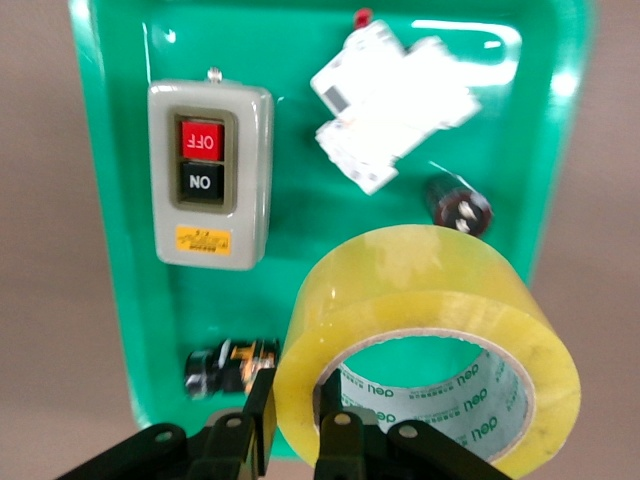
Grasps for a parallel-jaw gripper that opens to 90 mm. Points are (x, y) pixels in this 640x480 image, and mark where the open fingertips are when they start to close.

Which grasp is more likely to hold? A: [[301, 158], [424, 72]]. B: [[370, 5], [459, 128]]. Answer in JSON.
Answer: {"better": "B", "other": "finger_hits_object"}

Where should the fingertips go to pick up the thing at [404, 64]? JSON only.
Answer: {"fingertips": [[384, 16], [398, 179]]}

